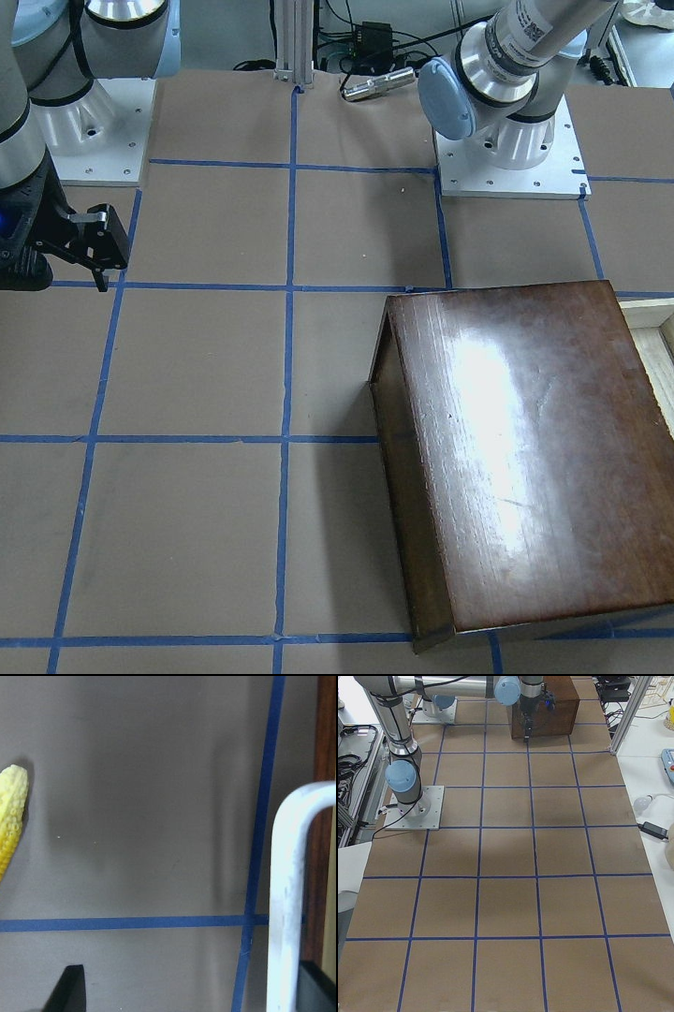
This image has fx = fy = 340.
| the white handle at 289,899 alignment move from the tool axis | Right: 0.039 metres, up: 0.040 metres. |
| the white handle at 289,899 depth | 0.135 metres. |
